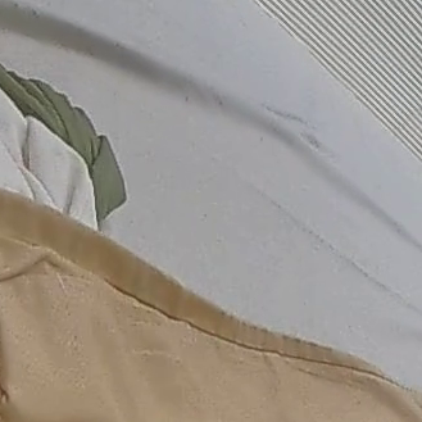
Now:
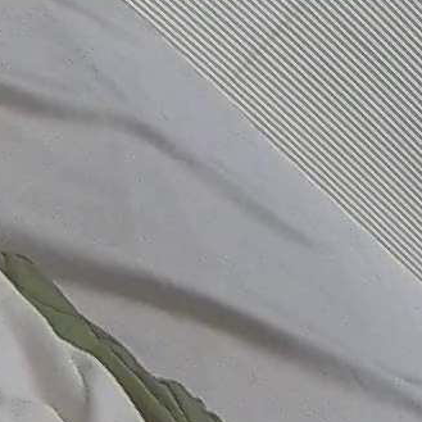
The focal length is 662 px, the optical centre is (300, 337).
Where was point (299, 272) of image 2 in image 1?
[163, 12]
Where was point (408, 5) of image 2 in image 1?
out of view
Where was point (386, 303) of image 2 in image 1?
[253, 46]
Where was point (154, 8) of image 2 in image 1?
out of view
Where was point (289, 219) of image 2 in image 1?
out of view
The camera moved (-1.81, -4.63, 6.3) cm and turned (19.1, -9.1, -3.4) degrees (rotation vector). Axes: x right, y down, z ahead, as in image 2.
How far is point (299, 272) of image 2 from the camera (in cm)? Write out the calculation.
Same point in image 1: (163, 12)
Lens distortion: too large to triangulate
Depth ~ 65.2 cm
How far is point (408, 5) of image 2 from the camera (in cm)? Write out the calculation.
Same point in image 1: out of view, so can't triangulate
Depth ~ 103.6 cm
